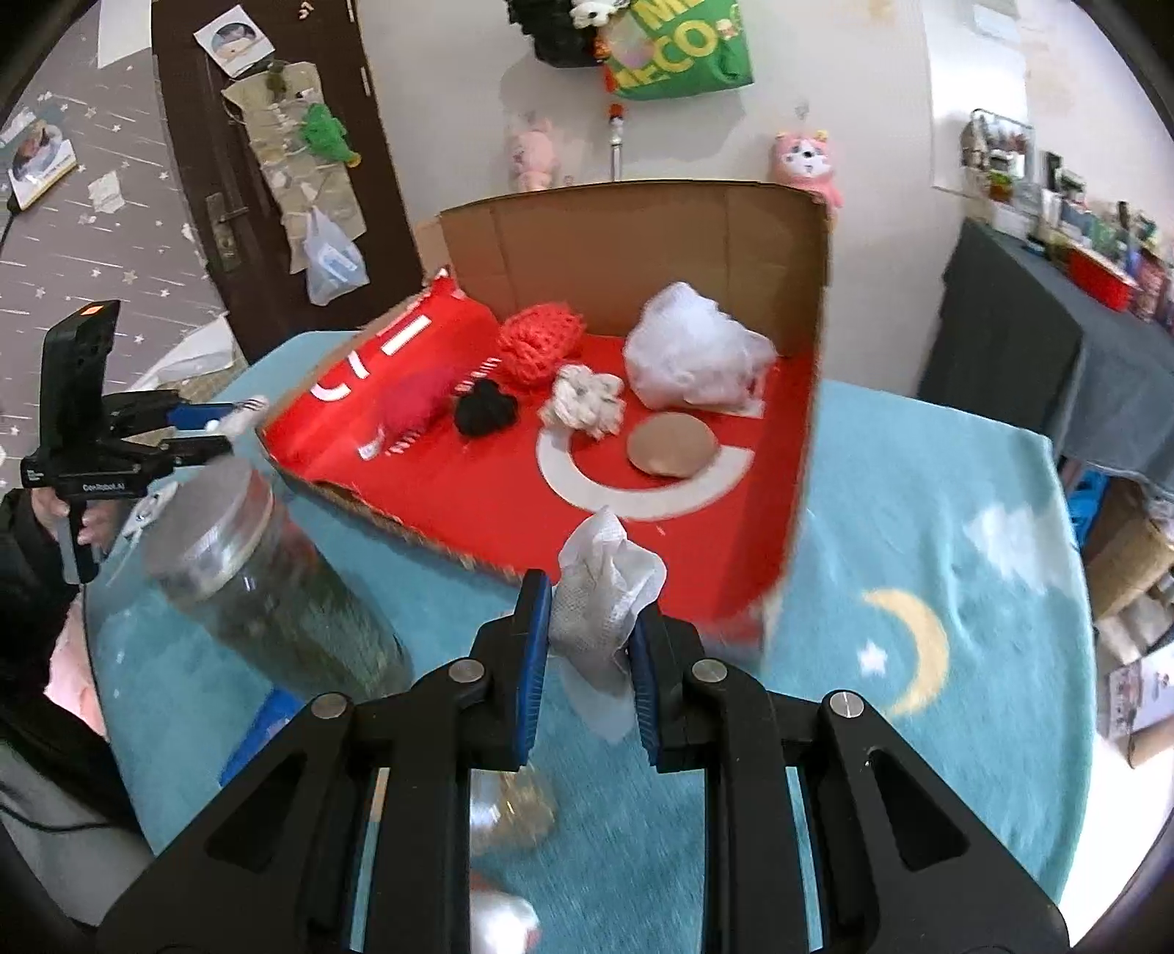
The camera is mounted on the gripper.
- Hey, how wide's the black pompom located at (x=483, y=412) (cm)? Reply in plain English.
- The real-world width of the black pompom located at (x=483, y=412) is close to 3.9 centimetres.
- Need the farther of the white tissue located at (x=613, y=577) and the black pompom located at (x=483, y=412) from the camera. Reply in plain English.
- Comparing the black pompom located at (x=483, y=412) and the white tissue located at (x=613, y=577), the more distant object is the black pompom.
